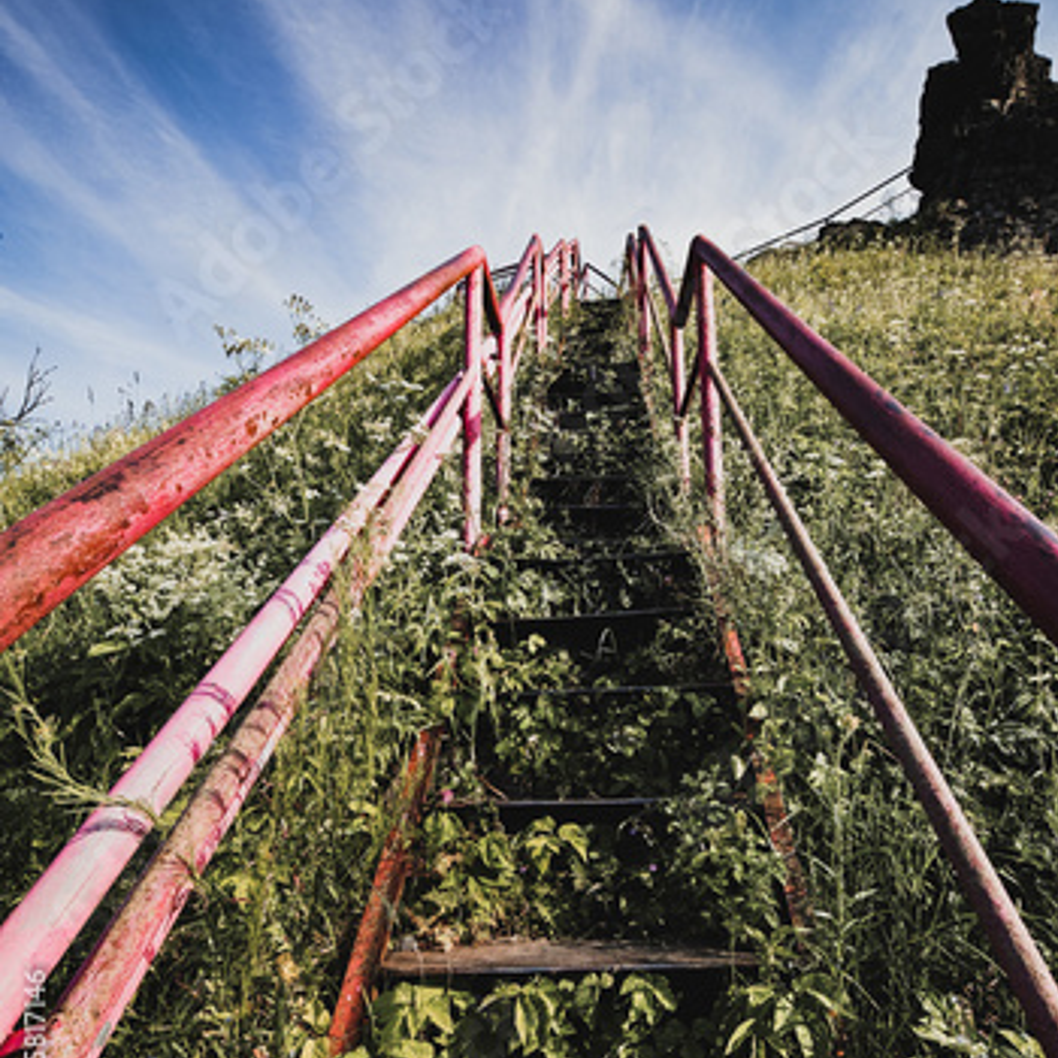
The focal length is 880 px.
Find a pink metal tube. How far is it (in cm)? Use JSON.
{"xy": [473, 412], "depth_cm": 286.0}
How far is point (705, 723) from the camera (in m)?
2.383
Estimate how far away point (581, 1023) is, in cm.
165.7
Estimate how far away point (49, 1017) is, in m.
1.087
